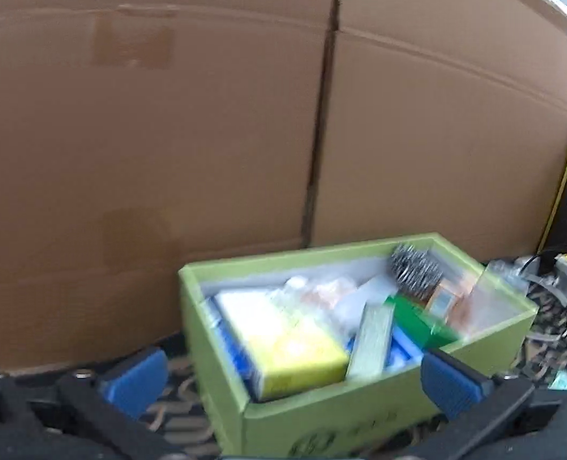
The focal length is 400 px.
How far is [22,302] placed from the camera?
0.942 ft

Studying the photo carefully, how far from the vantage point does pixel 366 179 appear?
40.3 cm

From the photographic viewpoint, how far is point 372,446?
0.268m

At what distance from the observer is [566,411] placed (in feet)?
0.212

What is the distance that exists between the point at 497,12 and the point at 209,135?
39.6cm

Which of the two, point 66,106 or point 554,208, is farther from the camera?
point 554,208

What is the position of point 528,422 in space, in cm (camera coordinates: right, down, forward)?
(5.8, 4.5, 7.3)

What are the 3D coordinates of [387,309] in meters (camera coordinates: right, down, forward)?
(0.083, 0.063, 0.308)

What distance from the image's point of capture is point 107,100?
0.878 ft

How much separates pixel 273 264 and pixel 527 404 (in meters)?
0.285

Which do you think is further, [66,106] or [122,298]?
[122,298]

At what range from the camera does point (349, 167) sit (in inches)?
15.33

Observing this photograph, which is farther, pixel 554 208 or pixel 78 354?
pixel 554 208

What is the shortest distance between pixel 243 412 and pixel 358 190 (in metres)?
0.268

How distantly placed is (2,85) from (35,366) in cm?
25.4

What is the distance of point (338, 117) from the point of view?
361 millimetres

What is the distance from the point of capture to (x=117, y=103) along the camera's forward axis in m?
0.273
